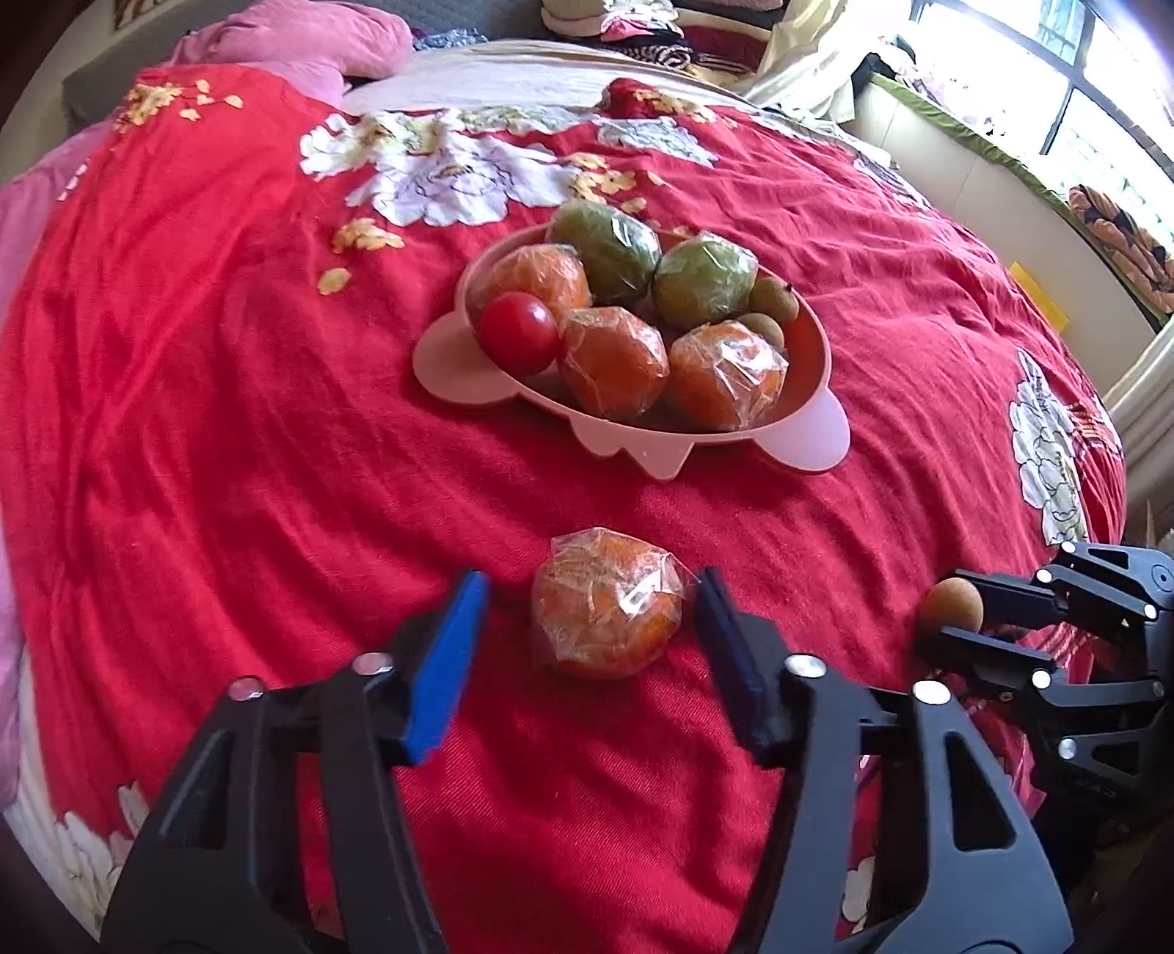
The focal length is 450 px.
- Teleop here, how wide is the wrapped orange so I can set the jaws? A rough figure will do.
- I'd say 38 millimetres.
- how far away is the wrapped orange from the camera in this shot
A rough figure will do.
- I'd estimate 98 millimetres.
